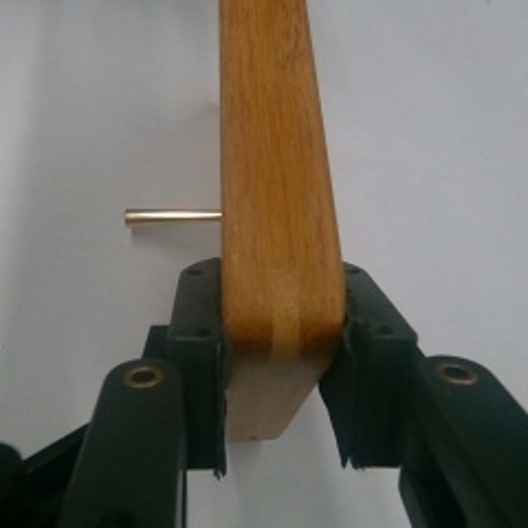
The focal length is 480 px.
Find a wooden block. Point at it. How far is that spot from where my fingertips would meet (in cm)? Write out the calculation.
Where the fingertips would meet: pixel (265, 291), depth ~ 11.2 cm
Wooden block: pixel (280, 199), depth ~ 8.7 cm
Forward = object depth - fingertip depth = 8.7 - 11.2 = -2.5 cm
Right of the fingertips ~ 0.1 cm
Down from the fingertips ~ -1.8 cm
Total distance = sqrt(forward**2 + right**2 + down**2) = sqrt((-2.5)**2 + 0.1**2 + (-1.8)**2) = 3.1 cm
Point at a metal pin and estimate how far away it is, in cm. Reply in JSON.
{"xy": [170, 218], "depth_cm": 21.5}
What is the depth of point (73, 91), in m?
0.232
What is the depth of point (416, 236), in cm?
25.0
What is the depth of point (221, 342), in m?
0.076
